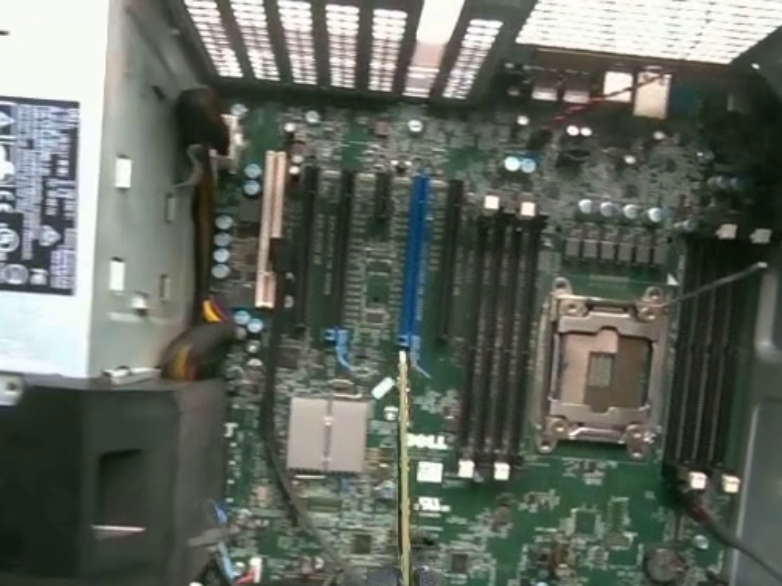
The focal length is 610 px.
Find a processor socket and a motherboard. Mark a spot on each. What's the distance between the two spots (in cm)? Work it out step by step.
Processor socket: pixel (602, 373), depth ≈ 36.1 cm
Motherboard: pixel (367, 512), depth ≈ 36.4 cm
Gap in the image plane ≈ 16.1 cm
Depth gap = 36.4 - 36.1 = 0.3 cm
Distance = √(gap in the image plane² + depth gap²) = √(16.1² + 0.3²) = 16.1 cm
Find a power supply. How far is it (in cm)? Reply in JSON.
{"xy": [10, 185], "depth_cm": 20.4}
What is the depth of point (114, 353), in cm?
23.5
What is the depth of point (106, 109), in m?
0.209
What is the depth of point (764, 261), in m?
0.360
